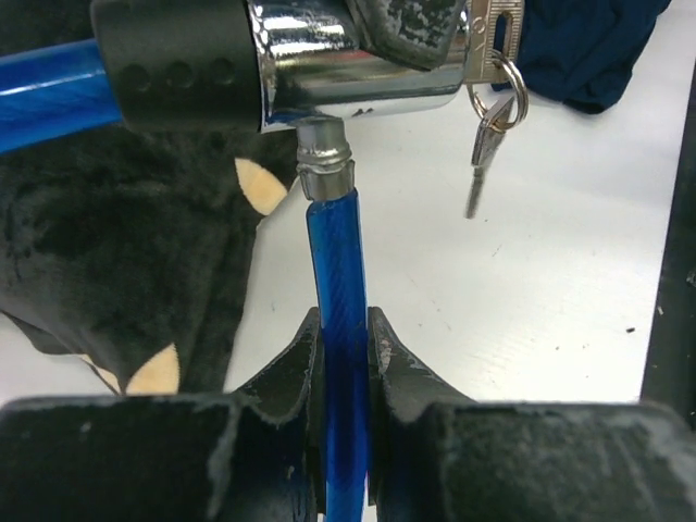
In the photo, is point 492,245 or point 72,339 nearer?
point 72,339

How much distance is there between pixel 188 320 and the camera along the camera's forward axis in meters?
0.33

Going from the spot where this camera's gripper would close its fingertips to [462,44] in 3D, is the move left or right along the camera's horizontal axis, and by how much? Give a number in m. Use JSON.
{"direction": "right", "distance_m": 0.020}

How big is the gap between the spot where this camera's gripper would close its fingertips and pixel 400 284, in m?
0.24

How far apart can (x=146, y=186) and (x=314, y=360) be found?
0.881 ft

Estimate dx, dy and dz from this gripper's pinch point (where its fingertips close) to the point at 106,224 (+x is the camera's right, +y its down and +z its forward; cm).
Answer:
(-17.2, -4.4, 14.6)

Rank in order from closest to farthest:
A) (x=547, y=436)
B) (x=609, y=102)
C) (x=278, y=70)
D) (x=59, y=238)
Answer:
1. (x=547, y=436)
2. (x=278, y=70)
3. (x=59, y=238)
4. (x=609, y=102)

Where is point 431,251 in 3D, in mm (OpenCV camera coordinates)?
(70, -8, 393)

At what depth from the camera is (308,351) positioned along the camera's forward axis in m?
0.10

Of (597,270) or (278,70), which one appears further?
(597,270)

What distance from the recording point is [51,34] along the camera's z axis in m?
0.29

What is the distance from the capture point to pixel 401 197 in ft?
1.39

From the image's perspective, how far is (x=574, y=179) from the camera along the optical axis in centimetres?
39.7

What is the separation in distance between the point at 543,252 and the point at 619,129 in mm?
156

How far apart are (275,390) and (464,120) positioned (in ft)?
1.40

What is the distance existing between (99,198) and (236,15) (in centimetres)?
28.4

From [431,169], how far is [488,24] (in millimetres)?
355

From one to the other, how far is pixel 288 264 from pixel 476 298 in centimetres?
17.8

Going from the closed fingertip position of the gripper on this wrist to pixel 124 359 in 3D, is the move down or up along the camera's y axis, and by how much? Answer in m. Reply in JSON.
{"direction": "down", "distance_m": 0.053}

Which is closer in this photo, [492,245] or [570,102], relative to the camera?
[492,245]

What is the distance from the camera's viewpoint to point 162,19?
5.9 cm

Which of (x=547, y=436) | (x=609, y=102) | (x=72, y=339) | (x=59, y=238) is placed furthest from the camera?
(x=609, y=102)

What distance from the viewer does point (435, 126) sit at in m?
0.45

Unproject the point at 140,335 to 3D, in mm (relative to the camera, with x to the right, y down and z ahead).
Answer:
(-156, 55, 307)

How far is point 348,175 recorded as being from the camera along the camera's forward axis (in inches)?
3.29

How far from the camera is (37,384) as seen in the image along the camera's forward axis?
0.41 meters

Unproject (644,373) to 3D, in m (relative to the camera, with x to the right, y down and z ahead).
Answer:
(0.223, 0.087, 0.323)
